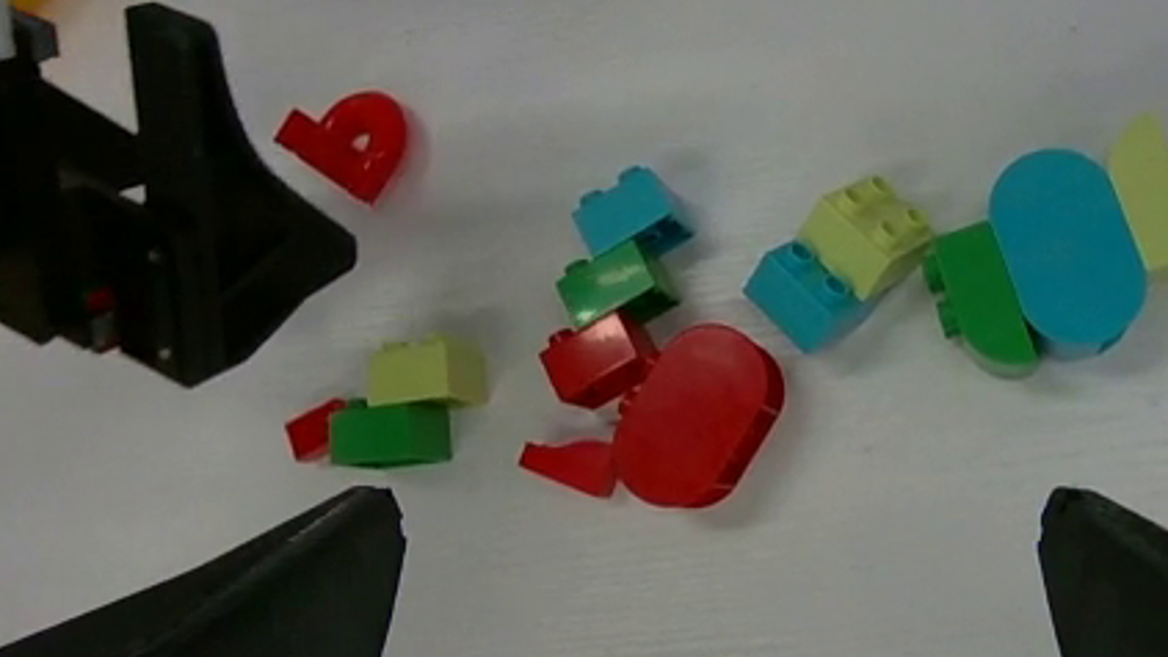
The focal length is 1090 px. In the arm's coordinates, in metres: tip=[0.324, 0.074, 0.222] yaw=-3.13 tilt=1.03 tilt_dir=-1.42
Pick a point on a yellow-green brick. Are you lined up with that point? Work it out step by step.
Yellow-green brick: at (868, 233)
Going straight down, the gripper lands at: (881, 523)
Error right in the picture ≈ 0.002 m
Error up in the picture ≈ 0.090 m
Picture right, in the arm's axes = (cos(yaw), sin(yaw)) = (cos(-3.13), sin(-3.13)) = (-1.000, -0.012)
Picture up, in the arm's axes = (-sin(yaw), cos(yaw)) = (0.012, -1.000)
Move = error right · picture right + error up · picture up = 0.002 · (-1.000, -0.012) + 0.090 · (0.012, -1.000) = (-0.001, -0.090) m
New position = tip + move = (0.324, 0.074) + (-0.001, -0.090) = (0.323, -0.016) m
Distance to move = √((-0.001)² + (-0.090)²) = 0.090 m
Lined up (within 0.02 m)? 0.090 ≥ 0.02, so no
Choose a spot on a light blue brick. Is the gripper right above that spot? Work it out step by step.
Light blue brick: at (641, 211)
Going straight down, the gripper lands at: (881, 523)
Error right in the picture ≈ -0.074 m
Error up in the picture ≈ 0.104 m
Picture right, in the arm's axes = (cos(yaw), sin(yaw)) = (cos(-3.13), sin(-3.13)) = (-1.000, -0.012)
Picture up, in the arm's axes = (-sin(yaw), cos(yaw)) = (0.012, -1.000)
Move = error right · picture right + error up · picture up = -0.074 · (-1.000, -0.012) + 0.104 · (0.012, -1.000) = (0.075, -0.103) m
New position = tip + move = (0.324, 0.074) + (0.075, -0.103) = (0.399, -0.029) m
Distance to move = √(0.075² + (-0.103)²) = 0.127 m
Lined up (within 0.02 m)? 0.127 ≥ 0.02, so no
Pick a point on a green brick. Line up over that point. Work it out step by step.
Green brick: at (622, 280)
Going straight down, the gripper lands at: (881, 523)
Error right in the picture ≈ -0.080 m
Error up in the picture ≈ 0.081 m
Picture right, in the arm's axes = (cos(yaw), sin(yaw)) = (cos(-3.13), sin(-3.13)) = (-1.000, -0.012)
Picture up, in the arm's axes = (-sin(yaw), cos(yaw)) = (0.012, -1.000)
Move = error right · picture right + error up · picture up = -0.080 · (-1.000, -0.012) + 0.081 · (0.012, -1.000) = (0.081, -0.080) m
New position = tip + move = (0.324, 0.074) + (0.081, -0.080) = (0.405, -0.006) m
Distance to move = √(0.081² + (-0.080)²) = 0.114 m
Lined up to begin with (within 0.02 m)? 0.114 ≥ 0.02, so no
